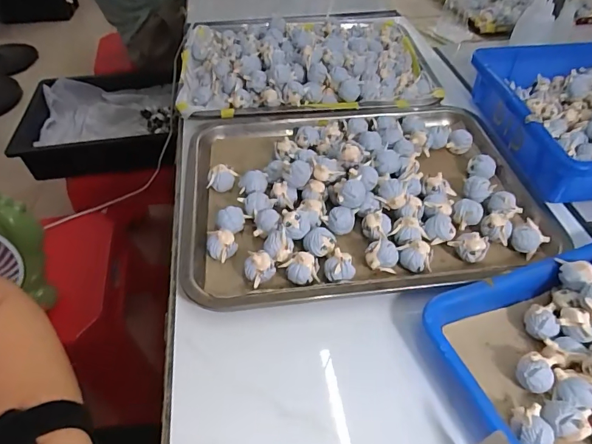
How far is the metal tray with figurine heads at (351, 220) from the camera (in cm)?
41.5
